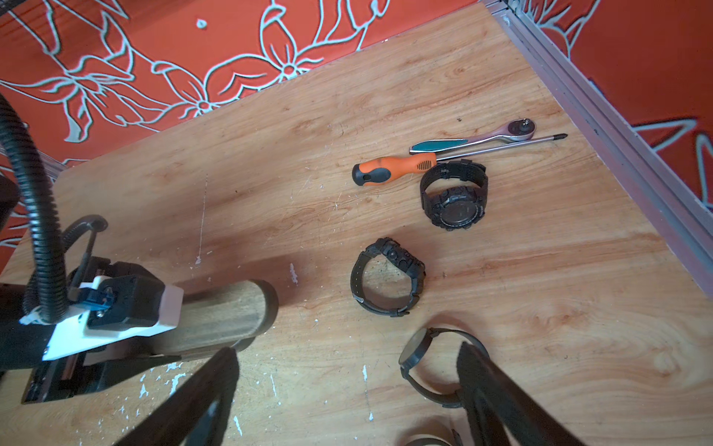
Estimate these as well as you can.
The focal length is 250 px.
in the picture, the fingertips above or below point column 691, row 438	above
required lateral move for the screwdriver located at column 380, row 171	right
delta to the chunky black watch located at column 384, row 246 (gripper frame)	right: 35 mm; down: 51 mm; forward: 154 mm
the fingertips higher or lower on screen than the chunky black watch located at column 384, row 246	lower
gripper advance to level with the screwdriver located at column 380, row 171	254 mm
